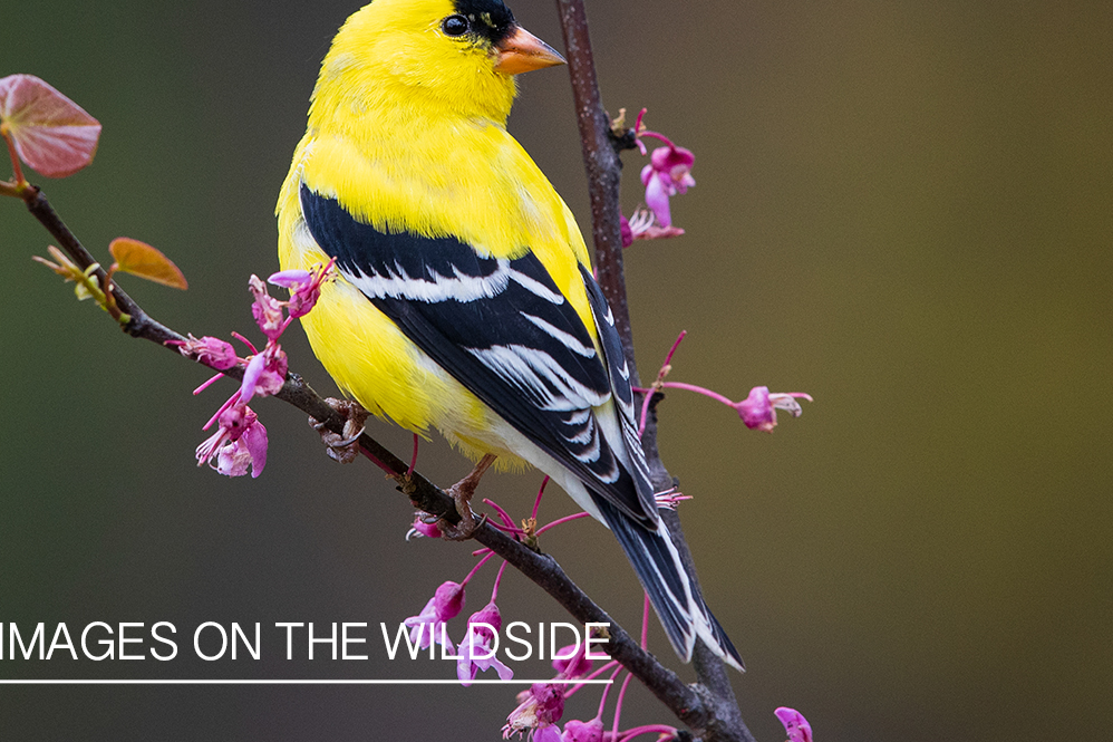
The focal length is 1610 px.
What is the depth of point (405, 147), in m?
0.282
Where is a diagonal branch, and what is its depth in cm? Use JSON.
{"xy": [437, 507], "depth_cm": 22.7}
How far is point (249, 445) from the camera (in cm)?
21.8
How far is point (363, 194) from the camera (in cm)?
27.4
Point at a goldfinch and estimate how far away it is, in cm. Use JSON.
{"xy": [467, 266], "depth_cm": 26.5}
